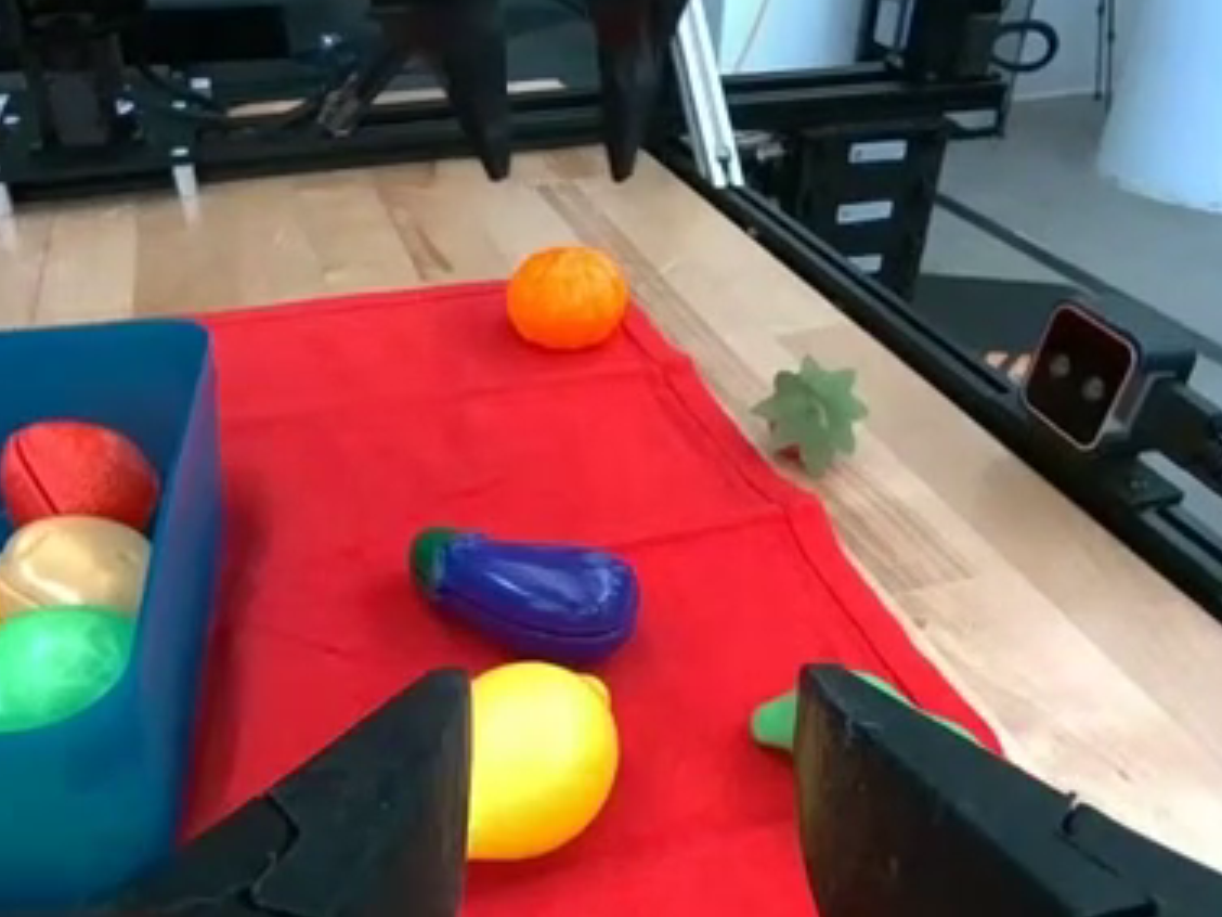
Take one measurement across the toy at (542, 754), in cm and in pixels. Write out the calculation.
Real size ≈ 4.2 cm
Endpoints: (542, 664), (542, 853)
Size in pixels = 853 - 664 = 189 px
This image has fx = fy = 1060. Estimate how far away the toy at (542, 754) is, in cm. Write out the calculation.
Distance from the camera = focal length * real size / size in pixels = 1060 * 4.2 / 189 = 23.6 cm
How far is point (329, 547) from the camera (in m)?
0.350
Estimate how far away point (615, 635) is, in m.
0.295
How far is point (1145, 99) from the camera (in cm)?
312.2
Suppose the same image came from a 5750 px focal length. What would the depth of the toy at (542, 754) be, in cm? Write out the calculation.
Distance from the camera = focal length * real size / size in pixels = 5750 * 4.2 / 189 = 127.8 cm
